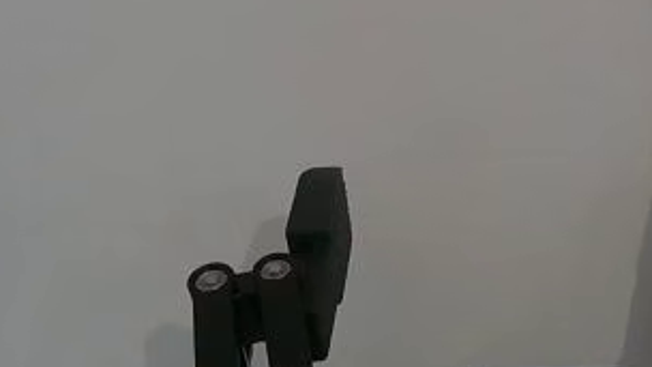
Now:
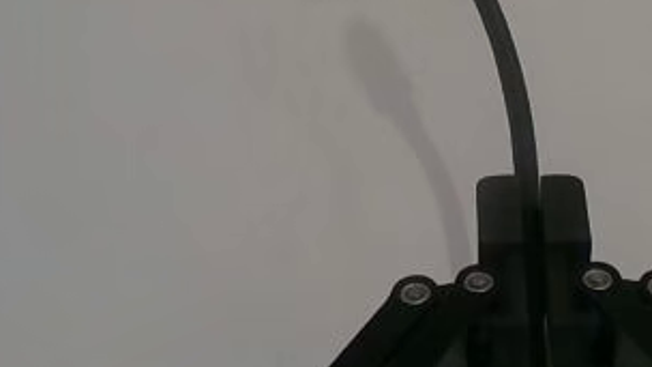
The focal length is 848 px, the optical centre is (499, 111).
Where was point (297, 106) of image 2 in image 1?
out of view
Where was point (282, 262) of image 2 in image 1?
[490, 24]
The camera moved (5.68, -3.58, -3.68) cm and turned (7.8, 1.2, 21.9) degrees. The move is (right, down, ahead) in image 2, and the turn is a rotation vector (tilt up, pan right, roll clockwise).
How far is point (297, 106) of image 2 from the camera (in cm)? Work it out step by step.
Match in image 1: out of view, so can't triangulate
Estimated depth ≈ 28.8 cm
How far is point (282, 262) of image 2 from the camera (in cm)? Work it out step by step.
Match in image 1: (490, 24)
Lens distortion: small
With the camera's turn undone = (490, 24) rotated by (-7.8, -1.2, -21.9) degrees = (463, 150)
Disparity in x = 463 − 282 = 181 px
Pixels from centre = 463 − 499 = -36 px
Depth = (focal length × move right − pixels from centre × move ahead) ÷ disparity = (848 × 5.68 − (-36) × (-3.68)) ÷ 181 = (4816.64 − 132.48) ÷ 181 = 4684.16 ÷ 181 = 25.9 cm
